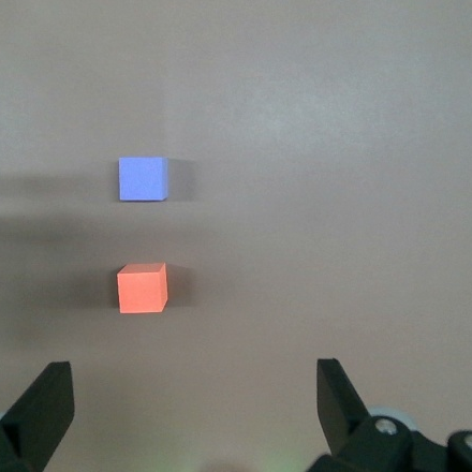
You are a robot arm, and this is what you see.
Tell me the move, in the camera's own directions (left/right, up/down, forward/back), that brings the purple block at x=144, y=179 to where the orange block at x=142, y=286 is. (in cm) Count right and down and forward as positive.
(-0.8, 15.4, 2.3)
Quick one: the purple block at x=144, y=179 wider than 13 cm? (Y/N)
N
